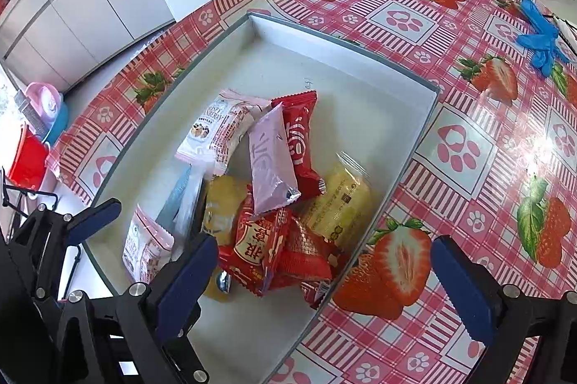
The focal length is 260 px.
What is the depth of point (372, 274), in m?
0.172
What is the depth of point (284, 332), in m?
0.155
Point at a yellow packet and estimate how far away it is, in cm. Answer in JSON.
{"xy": [341, 205], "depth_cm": 16.7}
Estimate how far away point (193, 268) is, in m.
0.085
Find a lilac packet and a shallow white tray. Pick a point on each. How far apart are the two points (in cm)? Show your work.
Lilac packet: pixel (270, 164), depth ≈ 16.0 cm
Shallow white tray: pixel (341, 49), depth ≈ 21.2 cm
Gap in the image plane ≈ 11.4 cm
Depth gap = 21.2 - 16.0 = 5.2 cm
Straight-line distance = √(gap in the image plane² + depth gap²) = √(11.4² + 5.2²) = 12.5 cm
